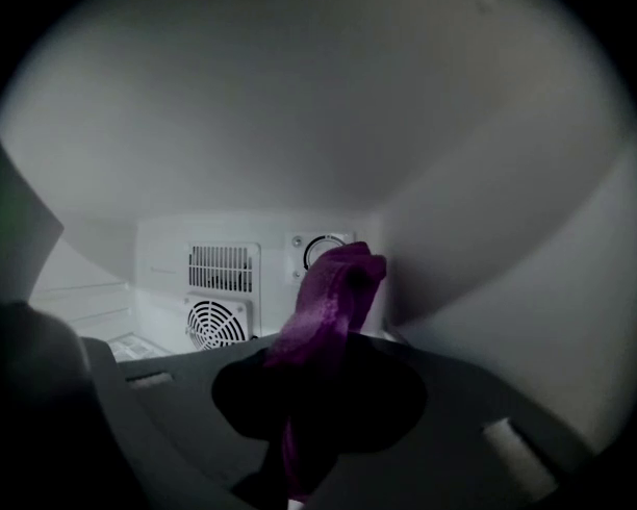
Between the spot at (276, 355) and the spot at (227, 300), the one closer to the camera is the spot at (276, 355).
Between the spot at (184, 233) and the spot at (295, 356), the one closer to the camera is the spot at (295, 356).
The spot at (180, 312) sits 15.0 cm from the camera.
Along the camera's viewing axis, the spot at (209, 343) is 14.2 cm out.
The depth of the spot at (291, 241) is 14.3 cm.
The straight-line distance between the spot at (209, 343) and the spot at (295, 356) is 13.1 cm.
